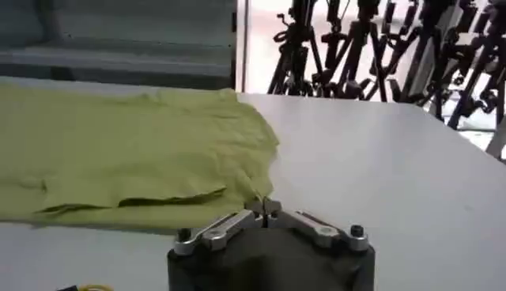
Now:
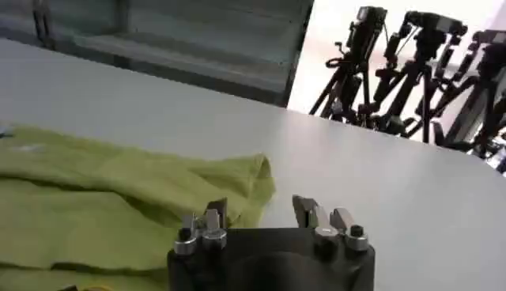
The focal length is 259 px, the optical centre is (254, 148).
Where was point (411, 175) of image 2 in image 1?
[341, 135]
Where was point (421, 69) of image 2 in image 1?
[366, 28]
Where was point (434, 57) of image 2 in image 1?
[376, 13]
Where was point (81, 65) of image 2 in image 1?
out of view
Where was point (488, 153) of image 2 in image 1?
[442, 101]
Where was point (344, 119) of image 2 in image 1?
[300, 91]
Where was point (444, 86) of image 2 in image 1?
[393, 42]
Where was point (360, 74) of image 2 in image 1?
[307, 43]
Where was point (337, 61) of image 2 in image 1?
[285, 34]
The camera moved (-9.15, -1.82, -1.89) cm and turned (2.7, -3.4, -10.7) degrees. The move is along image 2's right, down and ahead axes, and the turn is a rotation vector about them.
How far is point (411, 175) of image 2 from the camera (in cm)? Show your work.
In image 1: (341, 135)
Lens distortion: small
Corrected for the turn = (341, 135) rotated by (-2.7, 3.4, 10.7) degrees = (358, 165)
Disparity in x = 358 - 411 = -53 px
Pixels from centre = 358 - 254 = 104 px
Depth = (focal length * move right - pixels from centre * move ahead) / disparity = (259 * (-9.15) - 104 * (-1.89)) / (-53) = (-2369.85 - (-196.56)) / (-53) = -2173.29 / (-53) = 41.0 cm
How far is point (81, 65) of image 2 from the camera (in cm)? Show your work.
In image 1: out of view, so can't triangulate
Depth ≈ 54.7 cm
